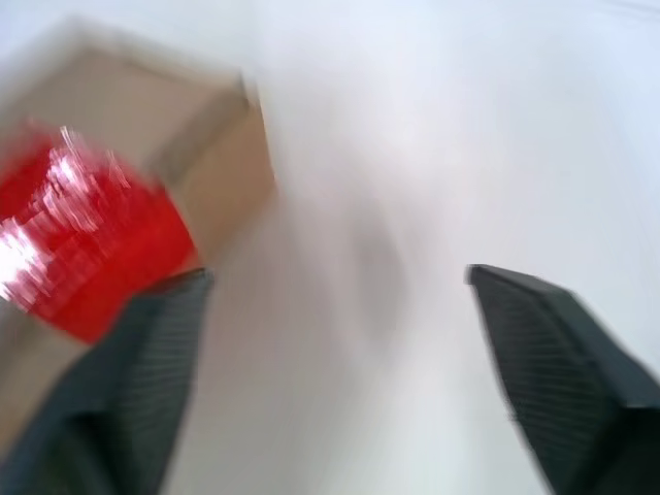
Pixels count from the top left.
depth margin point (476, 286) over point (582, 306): 3.1 cm.
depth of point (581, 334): 6.5 cm.
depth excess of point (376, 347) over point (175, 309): 7.8 cm.
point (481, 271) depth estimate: 9.9 cm.
